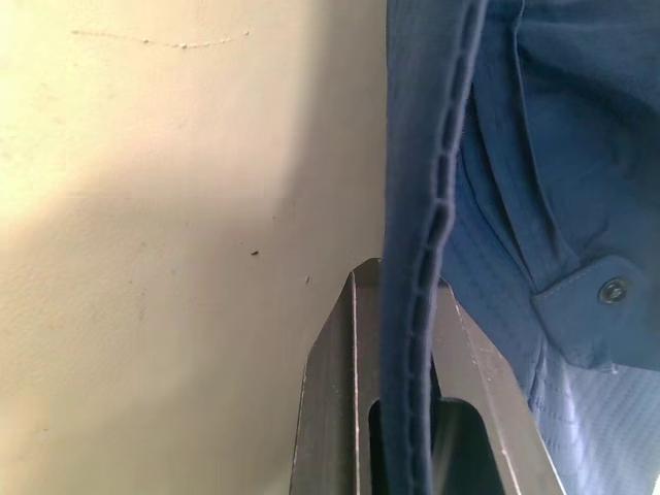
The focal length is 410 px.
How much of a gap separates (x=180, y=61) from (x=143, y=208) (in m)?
0.03

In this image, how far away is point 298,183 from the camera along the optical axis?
9.9cm

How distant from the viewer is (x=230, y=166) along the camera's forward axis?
92mm

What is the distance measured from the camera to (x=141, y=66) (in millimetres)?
82

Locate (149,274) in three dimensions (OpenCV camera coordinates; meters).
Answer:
(-0.037, 0.006, 0.085)

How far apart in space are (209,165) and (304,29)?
1.63 inches

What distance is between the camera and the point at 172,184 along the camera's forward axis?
8.7 centimetres

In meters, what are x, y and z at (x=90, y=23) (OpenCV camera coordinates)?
(-0.045, -0.043, 0.077)

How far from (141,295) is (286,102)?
2.15 inches

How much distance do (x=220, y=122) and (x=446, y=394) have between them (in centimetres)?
7.2

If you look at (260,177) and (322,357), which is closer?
(322,357)

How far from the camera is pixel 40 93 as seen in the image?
7.5cm

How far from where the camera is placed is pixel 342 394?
61mm

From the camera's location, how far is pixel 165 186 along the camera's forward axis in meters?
0.09

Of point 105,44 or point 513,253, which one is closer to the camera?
point 105,44

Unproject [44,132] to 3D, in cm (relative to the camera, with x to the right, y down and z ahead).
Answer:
(-5.2, -2.2, 7.5)

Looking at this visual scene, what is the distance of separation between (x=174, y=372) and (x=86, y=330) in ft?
0.07

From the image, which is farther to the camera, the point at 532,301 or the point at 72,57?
the point at 532,301

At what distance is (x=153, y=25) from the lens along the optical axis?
0.08 m

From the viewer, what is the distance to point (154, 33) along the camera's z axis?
0.272 feet
